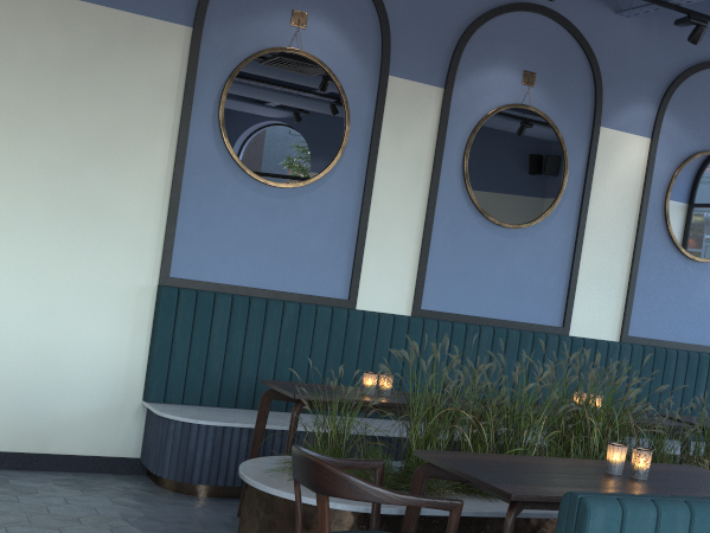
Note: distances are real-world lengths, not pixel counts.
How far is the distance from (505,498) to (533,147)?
4.31m

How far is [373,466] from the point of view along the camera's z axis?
389 centimetres

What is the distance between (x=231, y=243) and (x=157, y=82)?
3.42 feet

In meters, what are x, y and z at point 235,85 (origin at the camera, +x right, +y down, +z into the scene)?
(-0.72, -1.08, 6.44)

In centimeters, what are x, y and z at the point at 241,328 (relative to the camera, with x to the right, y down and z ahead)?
(-70, 38, 647)

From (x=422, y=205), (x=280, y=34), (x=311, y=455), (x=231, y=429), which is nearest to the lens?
(x=311, y=455)

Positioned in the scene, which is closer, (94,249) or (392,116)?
(94,249)

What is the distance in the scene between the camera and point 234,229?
6.50 metres

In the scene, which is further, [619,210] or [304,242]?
[619,210]

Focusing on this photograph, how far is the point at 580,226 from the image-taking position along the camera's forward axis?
754cm

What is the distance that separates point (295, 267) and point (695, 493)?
3.35m

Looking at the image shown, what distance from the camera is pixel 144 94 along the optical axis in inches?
245

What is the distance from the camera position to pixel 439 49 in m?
7.01

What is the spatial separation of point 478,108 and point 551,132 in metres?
0.61

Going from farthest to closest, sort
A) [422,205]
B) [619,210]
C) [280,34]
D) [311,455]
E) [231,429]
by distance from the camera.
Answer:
[619,210] → [422,205] → [280,34] → [231,429] → [311,455]

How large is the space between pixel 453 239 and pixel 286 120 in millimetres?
1422

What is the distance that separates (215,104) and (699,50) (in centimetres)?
382

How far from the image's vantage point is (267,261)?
6594 millimetres

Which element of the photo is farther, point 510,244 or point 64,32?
point 510,244

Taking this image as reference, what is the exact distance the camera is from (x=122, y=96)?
6.18m

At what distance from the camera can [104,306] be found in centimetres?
620

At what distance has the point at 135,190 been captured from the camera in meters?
6.24

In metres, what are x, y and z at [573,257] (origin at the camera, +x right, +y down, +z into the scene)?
(1.58, -0.06, 7.55)
